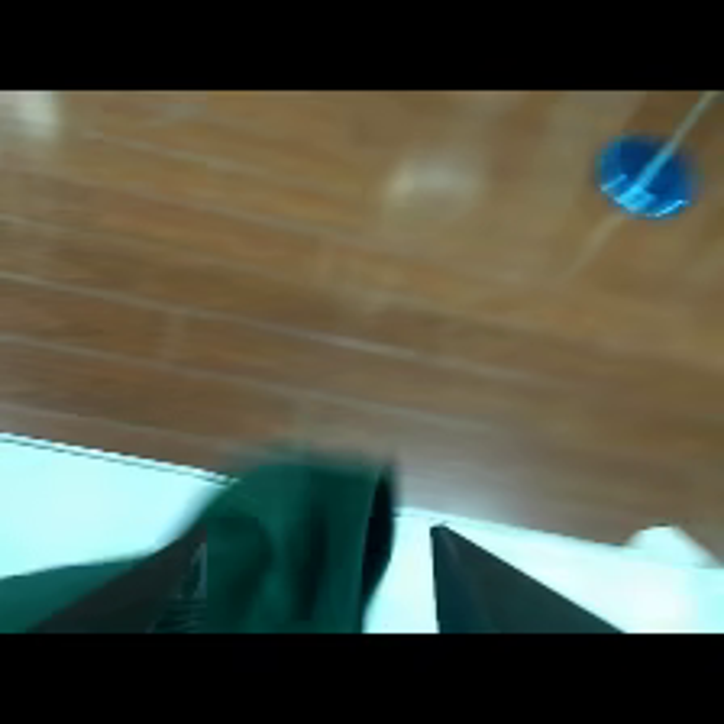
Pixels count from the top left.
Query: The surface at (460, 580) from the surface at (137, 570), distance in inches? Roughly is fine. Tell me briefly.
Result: Close to 3 in.
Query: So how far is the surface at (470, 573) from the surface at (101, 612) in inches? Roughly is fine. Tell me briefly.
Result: 3 in or so.
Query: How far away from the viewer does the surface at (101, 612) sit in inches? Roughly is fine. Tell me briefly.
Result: Looks like 5 in.
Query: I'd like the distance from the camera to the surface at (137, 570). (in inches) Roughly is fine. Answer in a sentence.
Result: The surface at (137, 570) sits about 6 in away.
